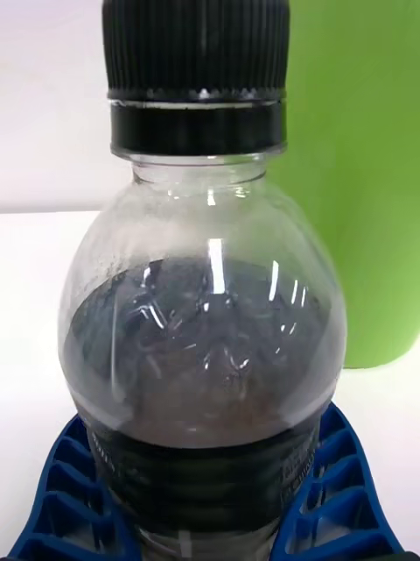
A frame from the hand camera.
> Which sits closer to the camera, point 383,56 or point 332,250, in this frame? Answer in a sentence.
It's point 383,56.
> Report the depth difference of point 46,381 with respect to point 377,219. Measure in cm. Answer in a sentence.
Point 46,381 sits 5.0 cm further back.
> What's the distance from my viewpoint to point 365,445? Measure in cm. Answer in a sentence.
The depth is 18.4 cm.
